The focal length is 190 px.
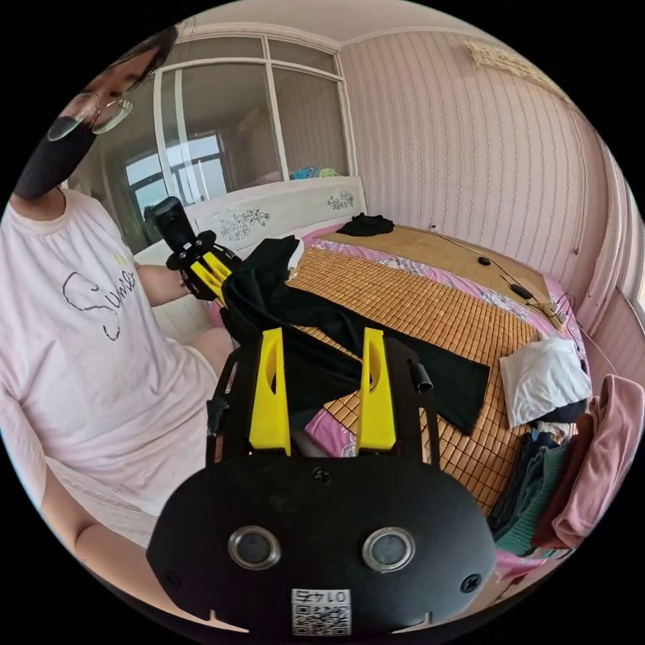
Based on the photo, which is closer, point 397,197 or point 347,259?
point 347,259

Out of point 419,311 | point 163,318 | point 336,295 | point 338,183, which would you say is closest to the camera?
point 419,311

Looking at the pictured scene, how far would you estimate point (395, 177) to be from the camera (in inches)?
58.09

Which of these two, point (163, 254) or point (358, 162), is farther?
point (358, 162)

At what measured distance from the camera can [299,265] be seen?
3.541 ft

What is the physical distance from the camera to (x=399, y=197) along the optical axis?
62.50 inches

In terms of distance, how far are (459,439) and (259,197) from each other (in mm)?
1728

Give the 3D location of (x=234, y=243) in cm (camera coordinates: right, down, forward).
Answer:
(-65.8, -63.0, 122.8)

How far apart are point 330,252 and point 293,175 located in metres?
1.177

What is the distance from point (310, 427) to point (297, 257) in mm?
894

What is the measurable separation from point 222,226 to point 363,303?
1.134 m

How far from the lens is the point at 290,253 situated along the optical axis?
97.4 cm

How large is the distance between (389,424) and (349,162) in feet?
8.001

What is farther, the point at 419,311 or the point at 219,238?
the point at 219,238

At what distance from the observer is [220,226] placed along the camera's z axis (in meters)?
1.101

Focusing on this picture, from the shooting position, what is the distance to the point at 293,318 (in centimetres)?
71.8

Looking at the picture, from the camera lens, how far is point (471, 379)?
43.1 centimetres

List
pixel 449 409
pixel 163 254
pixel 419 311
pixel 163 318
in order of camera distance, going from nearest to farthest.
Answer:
pixel 449 409
pixel 419 311
pixel 163 254
pixel 163 318

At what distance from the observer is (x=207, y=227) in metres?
1.044

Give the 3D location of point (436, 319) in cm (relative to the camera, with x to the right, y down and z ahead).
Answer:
(42.9, -3.6, 64.4)

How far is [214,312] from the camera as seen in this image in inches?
35.69

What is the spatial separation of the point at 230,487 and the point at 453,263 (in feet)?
4.446

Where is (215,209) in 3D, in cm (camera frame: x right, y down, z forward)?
(-75.2, -82.3, 103.1)
